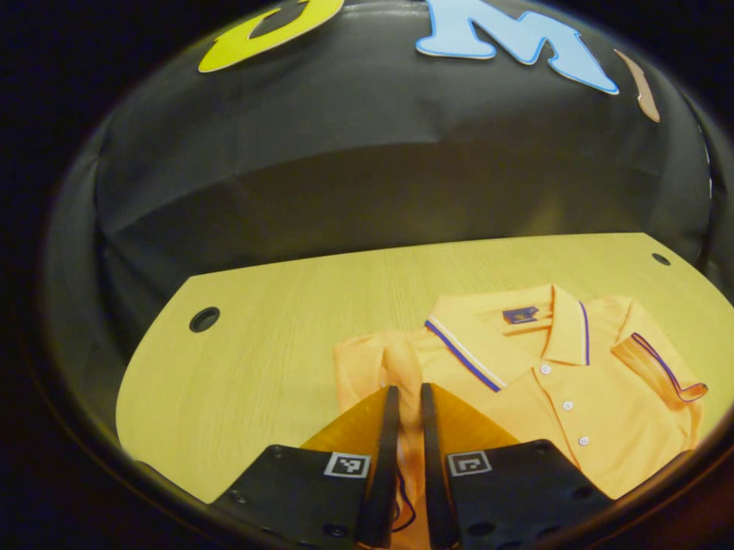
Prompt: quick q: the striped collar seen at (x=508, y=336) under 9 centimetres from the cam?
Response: No.

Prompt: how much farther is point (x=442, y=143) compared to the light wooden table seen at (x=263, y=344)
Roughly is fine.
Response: 5 centimetres.

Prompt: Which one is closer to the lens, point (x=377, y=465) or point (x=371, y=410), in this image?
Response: Point (x=377, y=465).

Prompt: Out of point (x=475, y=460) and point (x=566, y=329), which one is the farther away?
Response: Point (x=566, y=329).

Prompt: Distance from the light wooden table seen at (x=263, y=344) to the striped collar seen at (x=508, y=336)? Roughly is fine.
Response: 24 centimetres.

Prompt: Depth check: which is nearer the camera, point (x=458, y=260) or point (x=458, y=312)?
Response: Point (x=458, y=312).

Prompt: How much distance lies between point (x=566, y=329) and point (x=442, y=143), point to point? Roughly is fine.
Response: 31 centimetres.

